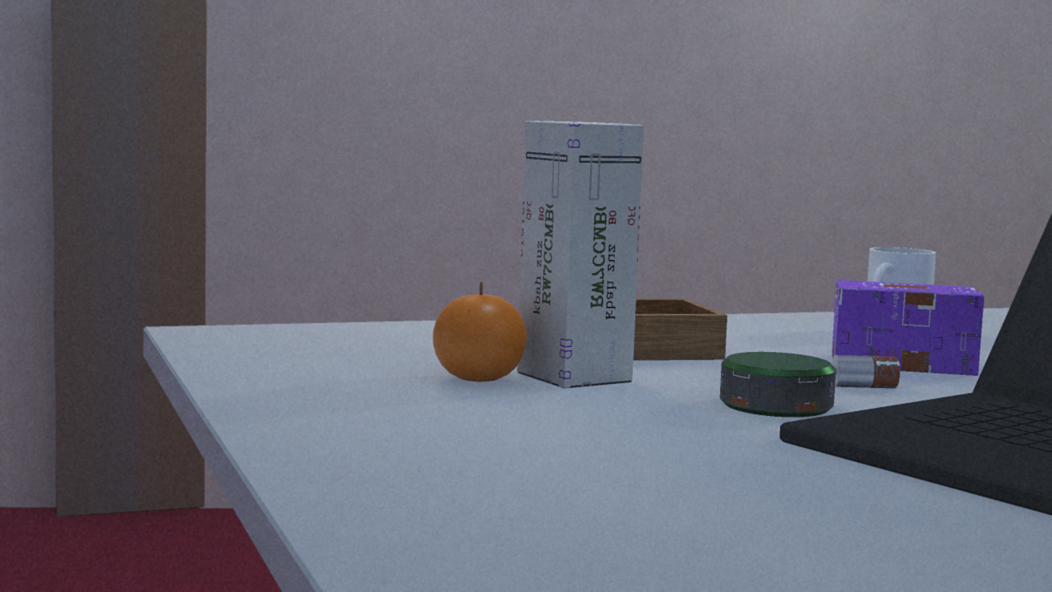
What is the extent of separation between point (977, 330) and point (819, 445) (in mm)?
364

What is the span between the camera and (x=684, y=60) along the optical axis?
142.90 inches

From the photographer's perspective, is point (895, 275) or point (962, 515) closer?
point (962, 515)

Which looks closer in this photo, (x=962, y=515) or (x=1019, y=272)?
(x=962, y=515)

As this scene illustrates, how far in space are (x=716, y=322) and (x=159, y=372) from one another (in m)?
0.488

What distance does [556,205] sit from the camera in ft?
3.632

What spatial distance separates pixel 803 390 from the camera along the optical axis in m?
1.027

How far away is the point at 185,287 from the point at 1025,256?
7.237 feet

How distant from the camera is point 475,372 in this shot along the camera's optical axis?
1101 mm

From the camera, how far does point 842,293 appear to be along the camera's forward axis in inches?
48.74

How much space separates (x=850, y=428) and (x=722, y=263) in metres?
2.786

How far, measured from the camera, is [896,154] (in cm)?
371.9

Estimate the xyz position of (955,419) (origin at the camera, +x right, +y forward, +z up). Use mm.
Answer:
(297, 982, -86)

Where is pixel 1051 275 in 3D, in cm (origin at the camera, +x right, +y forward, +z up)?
(40.7, 109.7, 1.6)

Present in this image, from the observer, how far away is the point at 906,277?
1.424 metres

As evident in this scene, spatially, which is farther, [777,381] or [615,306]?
[615,306]

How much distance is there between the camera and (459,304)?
1.106 meters

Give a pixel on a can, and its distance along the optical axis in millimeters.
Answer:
(777, 384), 1026 millimeters
